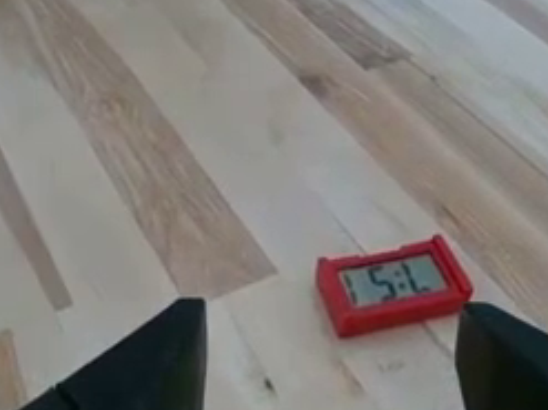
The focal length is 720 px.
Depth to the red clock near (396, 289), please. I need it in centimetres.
31.4

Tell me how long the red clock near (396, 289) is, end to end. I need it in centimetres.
6.4

